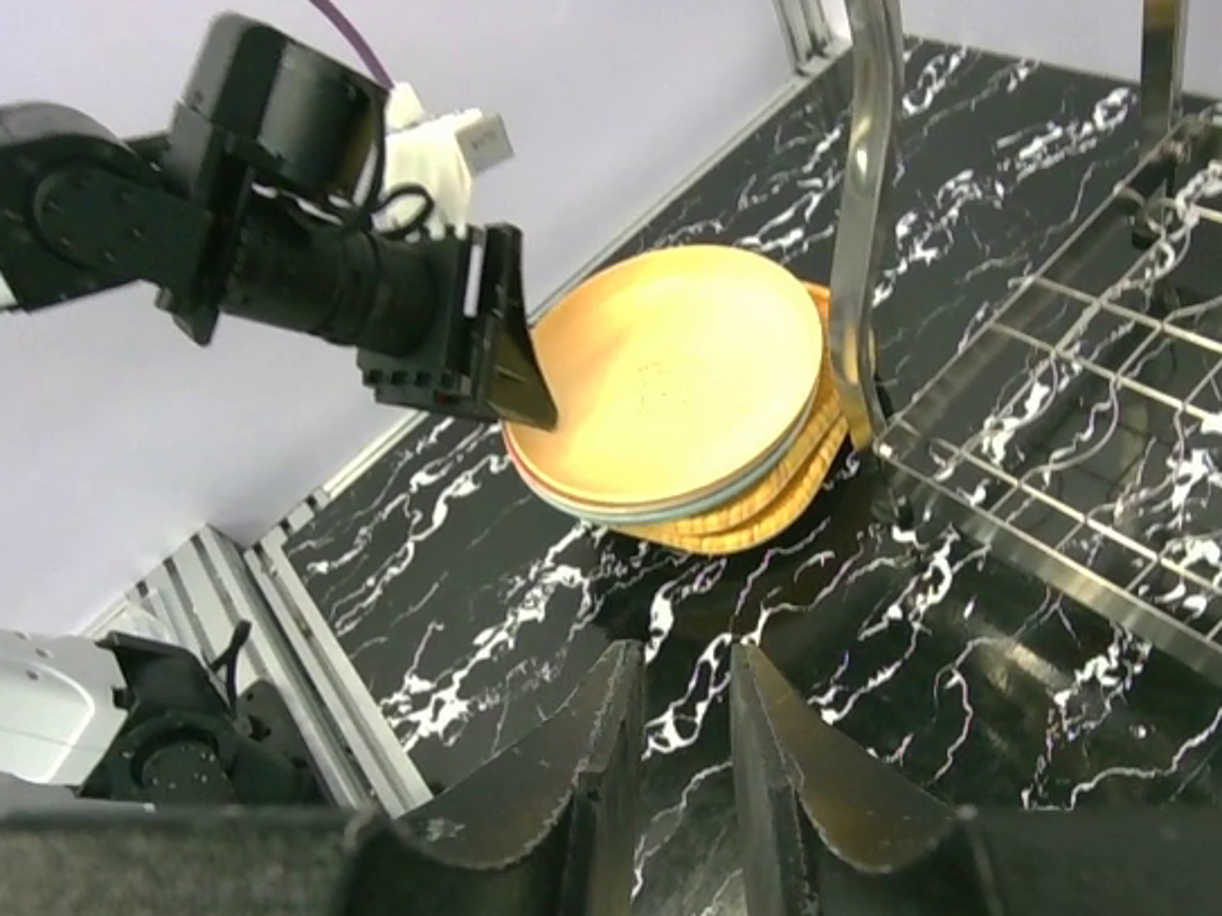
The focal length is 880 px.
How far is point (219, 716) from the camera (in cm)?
48.1
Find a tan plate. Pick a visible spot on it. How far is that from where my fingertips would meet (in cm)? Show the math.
Where the fingertips would meet: at (684, 665), depth ~ 14.9 cm
Tan plate: at (678, 358), depth ~ 56.4 cm
Ahead = object depth - fingertip depth = 56.4 - 14.9 = 41.5 cm
Right of the fingertips ~ -0.9 cm
Down from the fingertips ~ -14.1 cm
Distance = sqrt(ahead**2 + right**2 + down**2) = sqrt(41.5**2 + (-0.9)**2 + (-14.1)**2) = 43.8 cm
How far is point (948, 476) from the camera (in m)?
0.522
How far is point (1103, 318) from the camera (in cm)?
54.1
